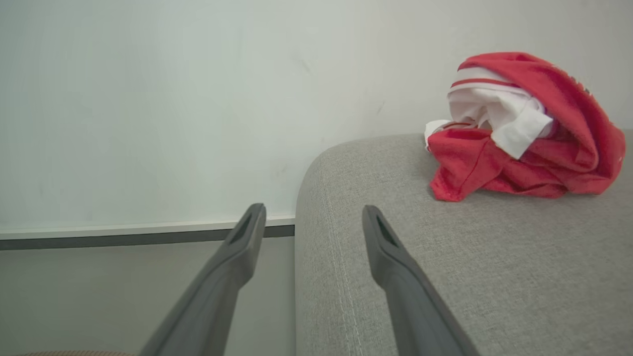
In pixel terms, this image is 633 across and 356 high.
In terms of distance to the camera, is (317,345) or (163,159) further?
(163,159)

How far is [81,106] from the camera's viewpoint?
47.2cm

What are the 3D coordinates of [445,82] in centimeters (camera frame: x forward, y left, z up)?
(50.8, -26.0, 19.3)

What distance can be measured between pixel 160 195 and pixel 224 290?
0.628m

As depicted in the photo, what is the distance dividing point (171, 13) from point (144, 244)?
1.840ft

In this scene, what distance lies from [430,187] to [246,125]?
0.397m

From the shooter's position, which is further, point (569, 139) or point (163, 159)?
point (163, 159)

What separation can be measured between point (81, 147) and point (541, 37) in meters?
0.965

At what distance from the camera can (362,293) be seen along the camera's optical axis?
0.566ft

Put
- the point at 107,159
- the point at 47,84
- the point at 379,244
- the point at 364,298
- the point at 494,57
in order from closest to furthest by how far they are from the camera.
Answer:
the point at 379,244
the point at 364,298
the point at 494,57
the point at 47,84
the point at 107,159

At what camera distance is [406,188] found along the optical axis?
25.3cm

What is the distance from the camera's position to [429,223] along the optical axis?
207mm

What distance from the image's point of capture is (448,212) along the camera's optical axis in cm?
21.3

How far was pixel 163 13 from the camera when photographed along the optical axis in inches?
16.28

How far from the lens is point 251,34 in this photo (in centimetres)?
44.0

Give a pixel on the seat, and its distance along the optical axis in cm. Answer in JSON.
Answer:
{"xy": [475, 277], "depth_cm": 15.9}

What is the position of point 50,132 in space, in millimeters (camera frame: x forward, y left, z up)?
(490, 551, 95)

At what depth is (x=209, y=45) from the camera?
1.453 ft
